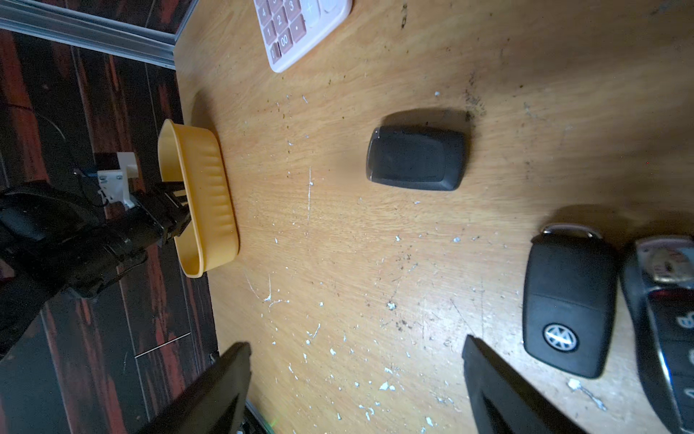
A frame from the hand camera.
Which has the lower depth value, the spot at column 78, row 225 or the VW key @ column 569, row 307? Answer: VW key @ column 569, row 307
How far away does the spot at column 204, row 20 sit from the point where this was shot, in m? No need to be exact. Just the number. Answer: 0.39
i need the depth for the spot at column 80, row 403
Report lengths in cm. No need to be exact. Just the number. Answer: 50
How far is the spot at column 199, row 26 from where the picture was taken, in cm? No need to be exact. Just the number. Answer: 41
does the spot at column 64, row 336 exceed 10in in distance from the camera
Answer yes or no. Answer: Yes.
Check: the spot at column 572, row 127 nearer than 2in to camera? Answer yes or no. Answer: No.
